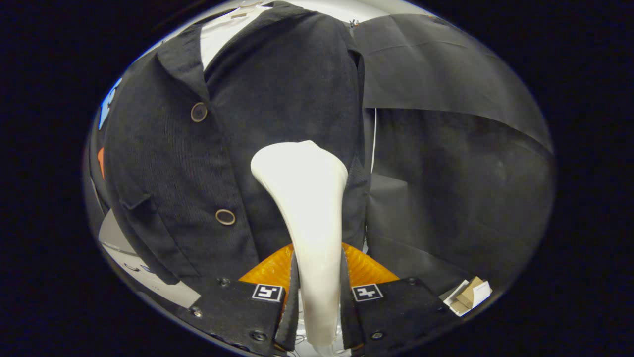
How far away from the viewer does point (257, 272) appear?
0.084m

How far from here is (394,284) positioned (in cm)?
6.2

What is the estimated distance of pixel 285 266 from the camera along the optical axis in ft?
0.317

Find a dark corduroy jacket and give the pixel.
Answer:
[257,124]

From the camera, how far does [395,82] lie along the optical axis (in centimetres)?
46.9

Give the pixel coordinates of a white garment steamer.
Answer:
[306, 208]

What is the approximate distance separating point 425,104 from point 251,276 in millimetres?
641

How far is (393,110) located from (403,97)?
10.2 centimetres

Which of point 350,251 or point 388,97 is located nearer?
point 350,251

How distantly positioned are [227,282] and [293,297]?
0.038m

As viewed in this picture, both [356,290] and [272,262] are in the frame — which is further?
[272,262]

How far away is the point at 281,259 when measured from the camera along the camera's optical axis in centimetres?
10.6

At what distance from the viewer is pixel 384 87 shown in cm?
52.5

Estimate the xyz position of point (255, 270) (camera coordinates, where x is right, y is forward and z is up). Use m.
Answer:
(-0.045, 0.086, -0.071)

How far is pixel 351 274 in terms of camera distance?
0.285ft

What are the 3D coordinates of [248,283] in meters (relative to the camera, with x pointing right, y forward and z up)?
(-0.040, 0.063, -0.065)

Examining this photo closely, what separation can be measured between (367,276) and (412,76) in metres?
0.680

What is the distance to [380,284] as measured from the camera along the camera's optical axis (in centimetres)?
6.4

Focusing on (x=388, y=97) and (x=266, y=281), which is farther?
(x=388, y=97)

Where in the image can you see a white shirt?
(223,29)
